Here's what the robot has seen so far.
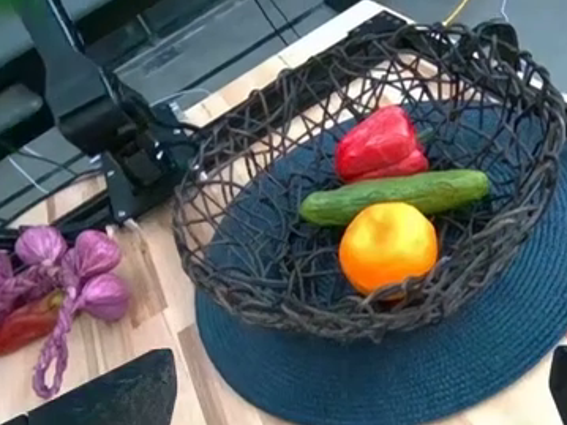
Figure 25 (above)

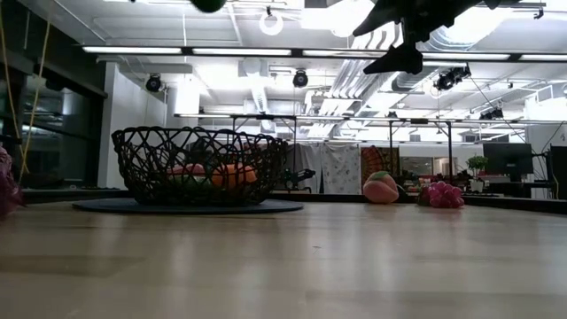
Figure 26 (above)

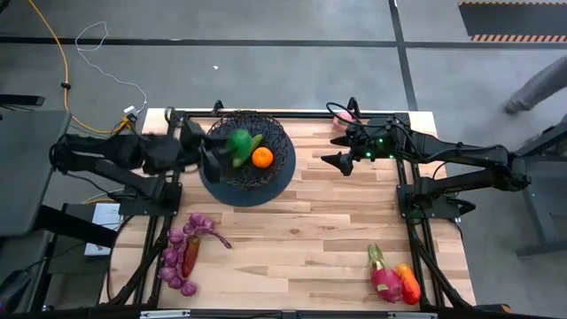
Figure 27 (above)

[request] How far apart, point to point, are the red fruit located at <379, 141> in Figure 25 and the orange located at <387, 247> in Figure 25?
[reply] approx. 12.4cm
